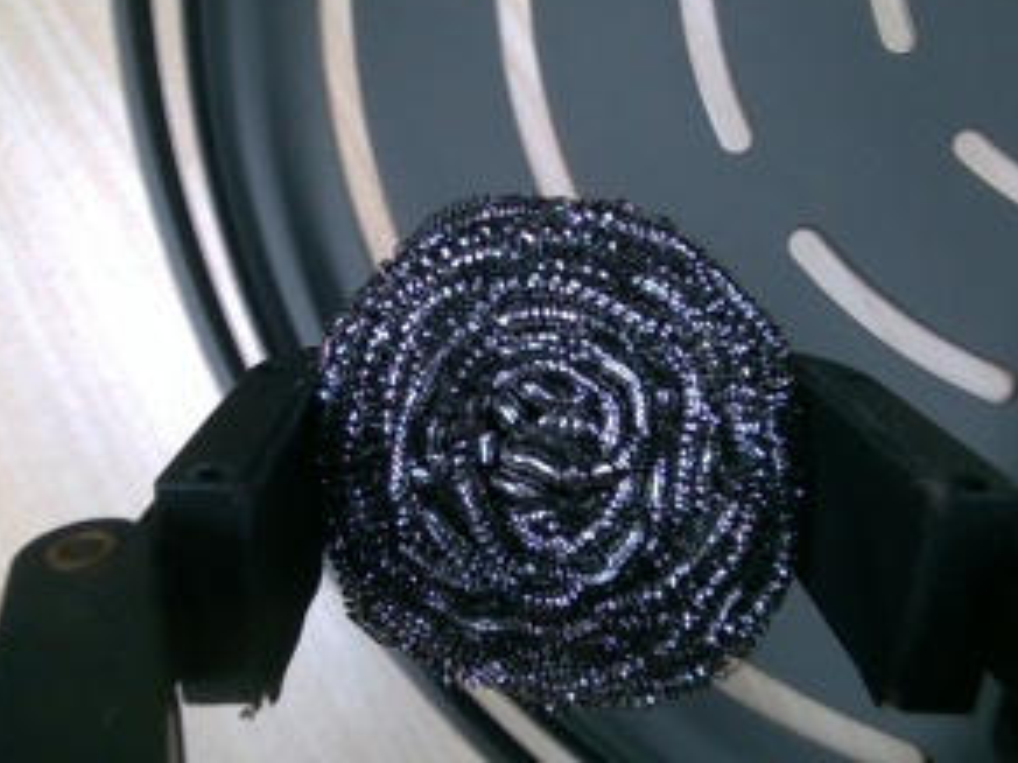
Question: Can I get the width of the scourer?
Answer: 5.2 cm

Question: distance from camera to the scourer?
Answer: 8.1 cm

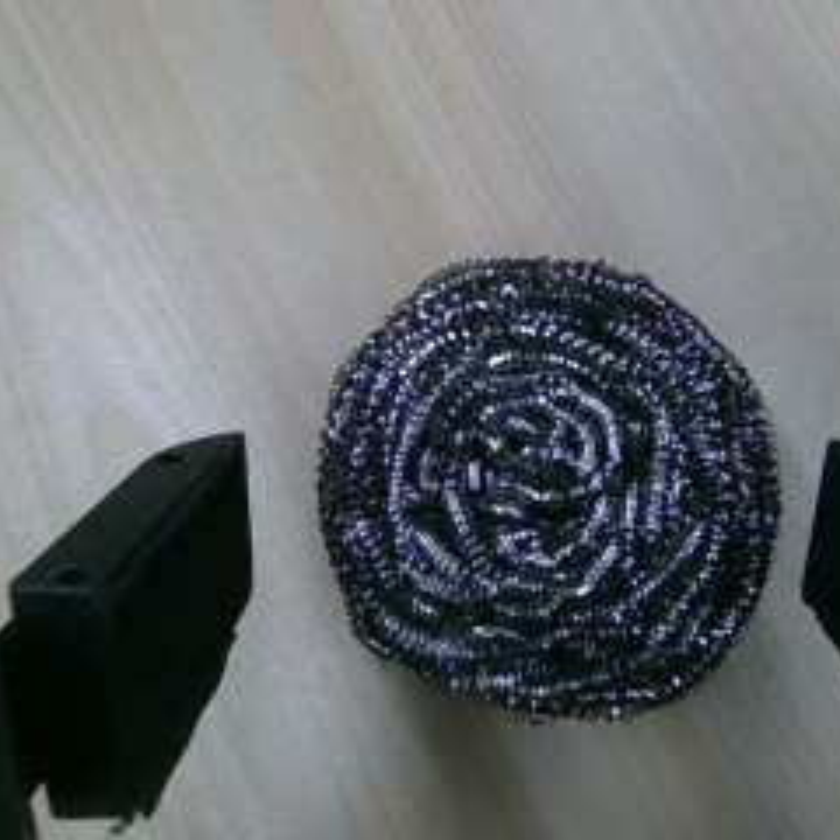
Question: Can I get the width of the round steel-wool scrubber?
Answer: 5.7 cm

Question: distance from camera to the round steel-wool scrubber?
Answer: 9.0 cm

